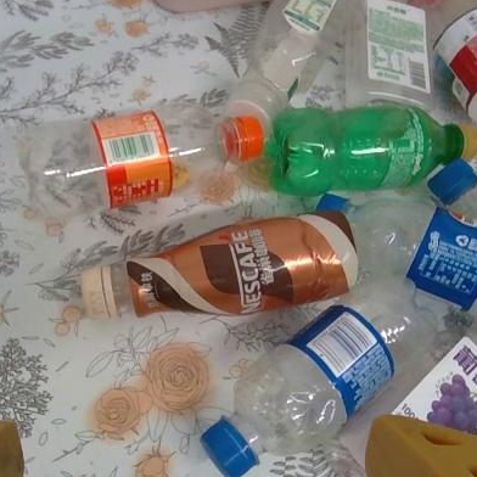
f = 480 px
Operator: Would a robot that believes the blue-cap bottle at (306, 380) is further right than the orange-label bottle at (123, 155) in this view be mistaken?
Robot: no
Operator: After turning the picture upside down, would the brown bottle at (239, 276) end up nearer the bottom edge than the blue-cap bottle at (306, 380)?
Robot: yes
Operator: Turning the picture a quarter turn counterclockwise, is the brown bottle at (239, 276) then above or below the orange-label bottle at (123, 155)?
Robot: above
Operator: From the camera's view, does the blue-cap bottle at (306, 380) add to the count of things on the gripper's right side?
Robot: yes
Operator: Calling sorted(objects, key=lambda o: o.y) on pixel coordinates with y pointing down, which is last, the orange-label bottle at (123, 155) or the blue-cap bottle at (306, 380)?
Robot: the blue-cap bottle
